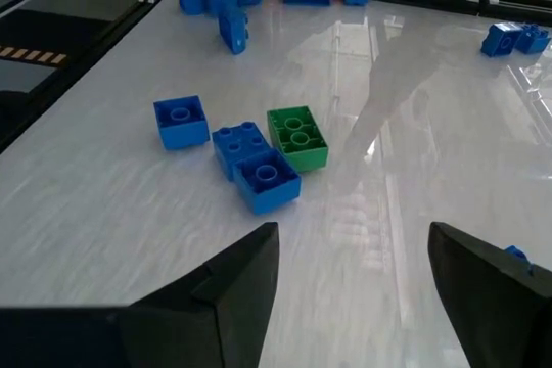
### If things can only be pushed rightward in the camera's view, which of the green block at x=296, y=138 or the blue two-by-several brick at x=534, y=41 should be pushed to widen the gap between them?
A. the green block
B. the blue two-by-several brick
B

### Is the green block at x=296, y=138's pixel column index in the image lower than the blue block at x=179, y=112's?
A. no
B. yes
A

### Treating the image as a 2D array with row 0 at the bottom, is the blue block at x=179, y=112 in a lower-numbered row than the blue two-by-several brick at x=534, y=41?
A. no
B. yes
B

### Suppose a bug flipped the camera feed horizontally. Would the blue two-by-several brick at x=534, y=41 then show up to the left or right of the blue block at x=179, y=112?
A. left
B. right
A

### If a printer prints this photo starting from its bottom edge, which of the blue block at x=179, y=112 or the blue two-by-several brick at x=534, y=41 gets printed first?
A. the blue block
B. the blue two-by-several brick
A

